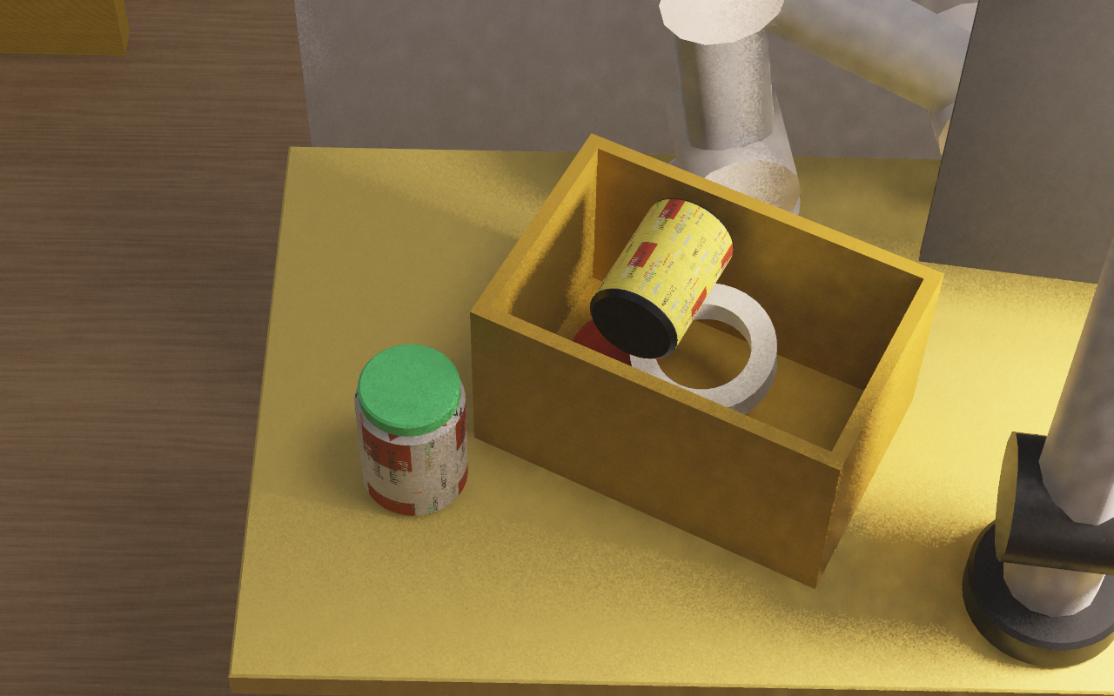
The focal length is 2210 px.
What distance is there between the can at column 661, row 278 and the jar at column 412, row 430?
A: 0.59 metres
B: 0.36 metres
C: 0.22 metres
C
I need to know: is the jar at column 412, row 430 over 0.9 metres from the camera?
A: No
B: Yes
B
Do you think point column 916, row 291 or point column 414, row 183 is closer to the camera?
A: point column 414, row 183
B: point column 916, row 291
B
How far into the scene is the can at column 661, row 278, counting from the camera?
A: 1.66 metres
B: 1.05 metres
A
